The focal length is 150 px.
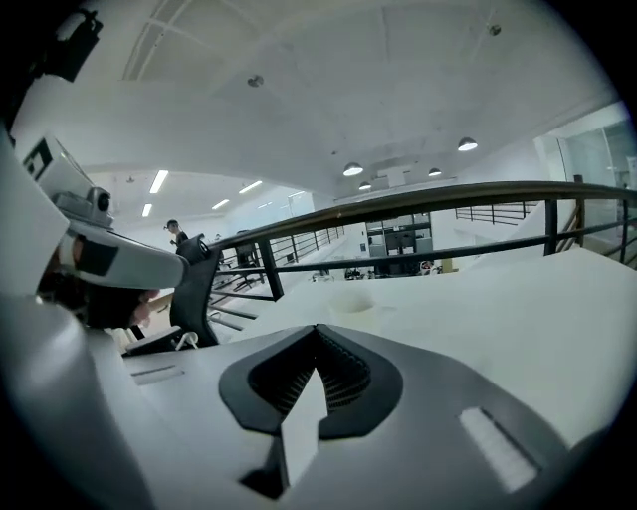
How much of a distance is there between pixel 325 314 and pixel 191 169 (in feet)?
8.785

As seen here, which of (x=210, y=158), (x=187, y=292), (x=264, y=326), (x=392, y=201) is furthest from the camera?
(x=210, y=158)

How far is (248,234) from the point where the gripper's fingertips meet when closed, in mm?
799

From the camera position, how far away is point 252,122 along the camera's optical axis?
1964mm

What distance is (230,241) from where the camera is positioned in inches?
33.95

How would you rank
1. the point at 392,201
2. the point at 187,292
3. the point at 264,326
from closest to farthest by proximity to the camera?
1. the point at 264,326
2. the point at 392,201
3. the point at 187,292

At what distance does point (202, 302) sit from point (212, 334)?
182 millimetres

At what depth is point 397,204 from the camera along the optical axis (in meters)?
0.474

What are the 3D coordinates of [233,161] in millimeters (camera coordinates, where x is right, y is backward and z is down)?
(-1465, -2161, -1582)

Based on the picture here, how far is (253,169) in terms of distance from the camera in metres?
2.564

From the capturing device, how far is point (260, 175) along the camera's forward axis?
9.099 ft

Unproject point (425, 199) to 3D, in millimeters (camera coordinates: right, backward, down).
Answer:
(364, -432, -182)

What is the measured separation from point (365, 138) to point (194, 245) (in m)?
4.599

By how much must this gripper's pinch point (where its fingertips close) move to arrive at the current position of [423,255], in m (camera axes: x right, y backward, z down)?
(0.404, -0.394, -0.045)

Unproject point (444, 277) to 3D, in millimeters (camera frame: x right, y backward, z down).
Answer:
(362, -355, 69)

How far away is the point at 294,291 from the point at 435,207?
57.3 cm

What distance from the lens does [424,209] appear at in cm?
45.0

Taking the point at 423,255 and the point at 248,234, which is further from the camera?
the point at 248,234

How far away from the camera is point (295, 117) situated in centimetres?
228.1

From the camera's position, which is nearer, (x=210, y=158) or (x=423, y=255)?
(x=423, y=255)

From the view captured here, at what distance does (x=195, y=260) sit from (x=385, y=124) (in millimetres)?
4681

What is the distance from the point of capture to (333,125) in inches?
108.53

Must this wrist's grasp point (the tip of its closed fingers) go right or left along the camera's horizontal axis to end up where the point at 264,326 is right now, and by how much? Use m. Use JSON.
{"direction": "left", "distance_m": 0.125}

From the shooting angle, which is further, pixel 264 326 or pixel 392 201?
pixel 392 201

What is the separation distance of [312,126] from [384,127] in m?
2.010

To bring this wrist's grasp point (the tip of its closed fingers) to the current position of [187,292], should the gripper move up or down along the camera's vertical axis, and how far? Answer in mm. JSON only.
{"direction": "down", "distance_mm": 188}

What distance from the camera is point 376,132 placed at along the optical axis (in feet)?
10.714
